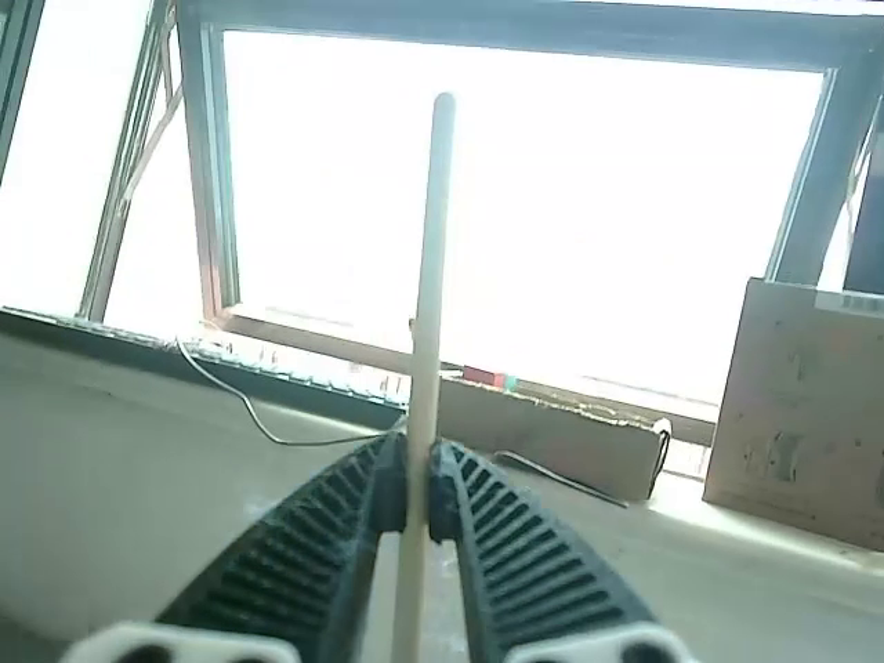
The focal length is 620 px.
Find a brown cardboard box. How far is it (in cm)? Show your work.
Location: (808, 413)
Edges: (793, 525), (824, 292)
Apparent size = √((824 - 793)² + (525 - 292)²) = 235 px
Physical size ≈ 17.9 cm
Depth = focal length × physical size / apparent size = 620 × 17.9 / 235 = 47.2 cm
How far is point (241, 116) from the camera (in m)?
0.899
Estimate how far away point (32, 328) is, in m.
0.584
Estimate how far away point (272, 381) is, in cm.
52.3
